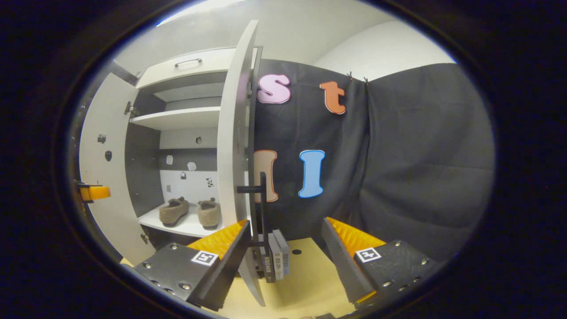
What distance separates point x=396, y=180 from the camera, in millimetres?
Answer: ~611 mm
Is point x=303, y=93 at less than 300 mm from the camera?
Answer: No
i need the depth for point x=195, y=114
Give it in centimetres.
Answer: ~38.3 cm
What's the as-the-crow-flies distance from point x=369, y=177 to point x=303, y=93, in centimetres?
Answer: ~74.5 cm
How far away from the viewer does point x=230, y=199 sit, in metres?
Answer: ~0.139 m
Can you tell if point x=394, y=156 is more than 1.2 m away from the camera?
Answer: No
